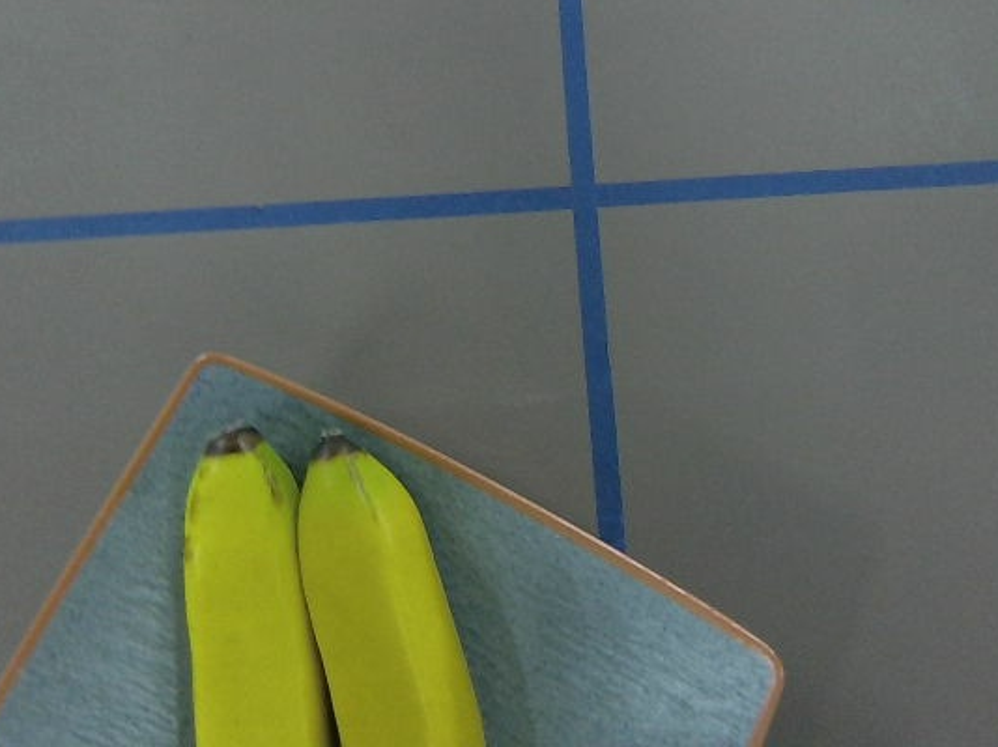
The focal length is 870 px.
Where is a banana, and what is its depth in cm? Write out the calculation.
Location: (391, 654)
Opposite edges: (311, 613), (440, 581)
Apparent span = √((440 - 311)² + (613 - 581)²) = 133 px
True span ≈ 3.9 cm
Depth = focal length × true span / apparent span = 870 × 3.9 / 133 = 25.5 cm
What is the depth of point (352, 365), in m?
0.345
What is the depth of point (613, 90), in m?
0.369
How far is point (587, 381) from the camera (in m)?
0.342
